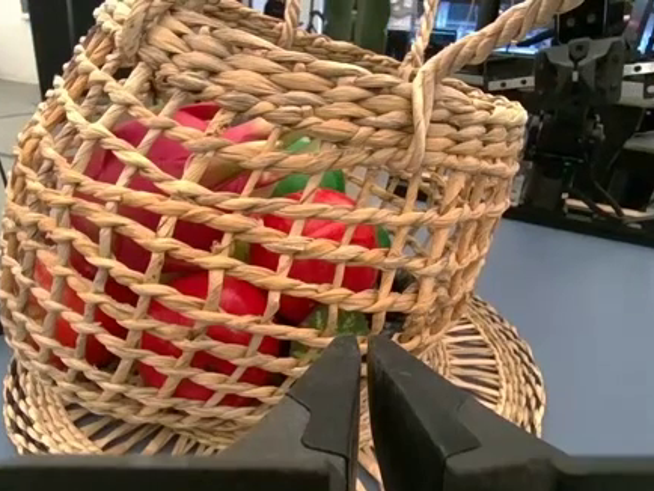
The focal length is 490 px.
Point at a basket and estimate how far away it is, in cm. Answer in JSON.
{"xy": [130, 336], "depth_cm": 23.8}
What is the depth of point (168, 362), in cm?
24.1
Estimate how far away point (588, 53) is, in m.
0.462
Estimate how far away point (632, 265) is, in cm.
59.2
